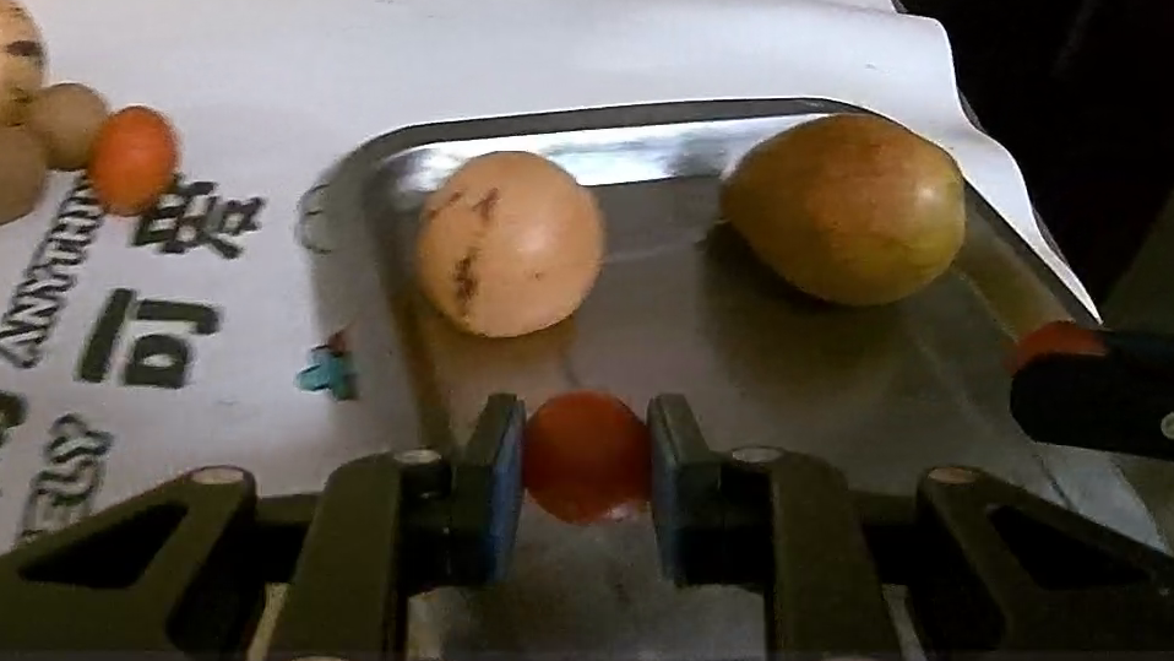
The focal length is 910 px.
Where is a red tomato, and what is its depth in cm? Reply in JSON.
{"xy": [586, 445], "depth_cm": 14.2}
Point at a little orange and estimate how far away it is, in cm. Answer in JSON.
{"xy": [136, 151], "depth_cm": 22.9}
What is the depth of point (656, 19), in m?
0.381
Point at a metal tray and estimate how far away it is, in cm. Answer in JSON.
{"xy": [898, 389], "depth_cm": 23.4}
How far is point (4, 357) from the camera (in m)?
0.193
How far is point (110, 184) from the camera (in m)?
0.228
